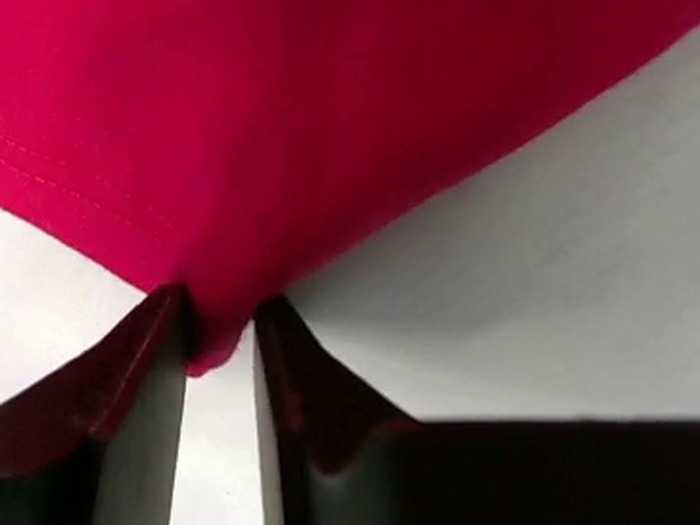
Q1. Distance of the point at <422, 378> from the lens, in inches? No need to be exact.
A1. approximately 6 inches

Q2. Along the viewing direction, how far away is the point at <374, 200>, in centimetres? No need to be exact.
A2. approximately 12 centimetres

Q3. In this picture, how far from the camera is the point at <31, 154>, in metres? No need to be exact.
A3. approximately 0.13 metres

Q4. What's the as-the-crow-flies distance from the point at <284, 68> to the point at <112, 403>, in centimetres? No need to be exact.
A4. approximately 5 centimetres

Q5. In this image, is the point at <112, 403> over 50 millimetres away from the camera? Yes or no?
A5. yes

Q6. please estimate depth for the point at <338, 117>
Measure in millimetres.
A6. approximately 110 millimetres

